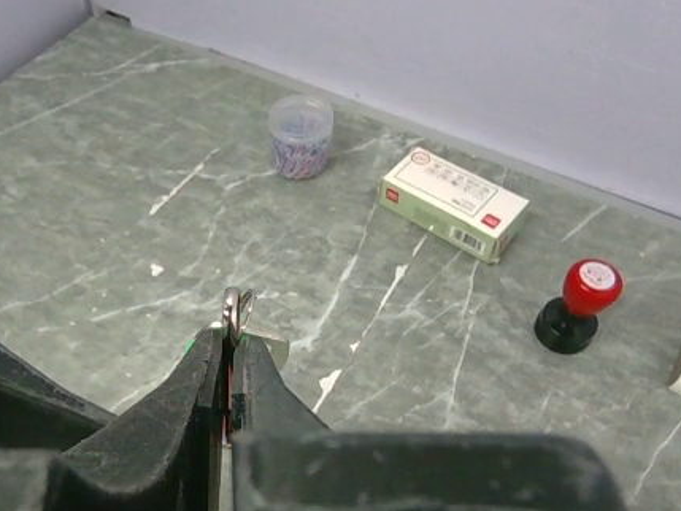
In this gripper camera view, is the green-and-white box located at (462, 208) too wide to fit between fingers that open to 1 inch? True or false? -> true
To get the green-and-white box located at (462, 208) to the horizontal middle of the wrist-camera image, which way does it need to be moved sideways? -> left
